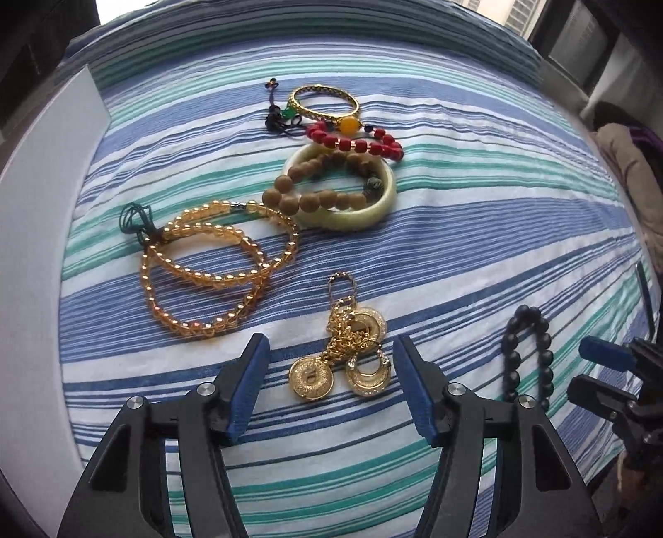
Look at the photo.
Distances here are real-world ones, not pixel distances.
(1) Distance between point (376, 350) and point (141, 333) please
No need to be exact.
Solution: The distance is about 14 centimetres.
(2) Tell me how far it is between point (535, 387) and point (211, 275). No need to be exact.
Solution: It's about 23 centimetres.
(3) Out of point (445, 80) and point (376, 350), which one is the farther away?
Solution: Point (445, 80) is deeper.
